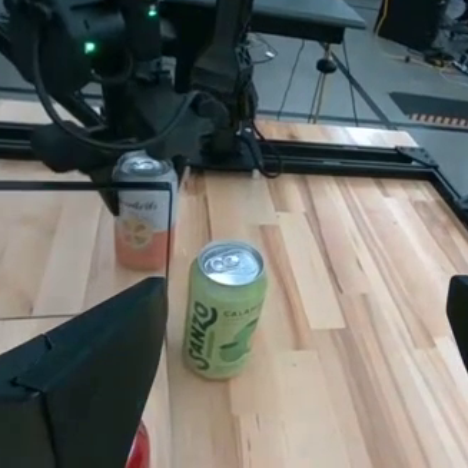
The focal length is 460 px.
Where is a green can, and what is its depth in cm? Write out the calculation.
Location: (226, 291)
Endpoints: (188, 307), (259, 314)
Span in pixels = √((259 - 188)² + (314 - 307)²) = 71 px
True span ≈ 5.9 cm
Distance from the camera = focal length × true span / span in pixels = 460 × 5.9 / 71 = 38.2 cm
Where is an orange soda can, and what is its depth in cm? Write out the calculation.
Location: (145, 225)
Endpoints: (119, 211), (175, 211)
Span in pixels = 175 - 119 = 56 px
True span ≈ 5.4 cm
Distance from the camera = focal length × true span / span in pixels = 460 × 5.4 / 56 = 44.4 cm
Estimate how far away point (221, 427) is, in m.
0.390
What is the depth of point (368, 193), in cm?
73.2
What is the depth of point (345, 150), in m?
0.804
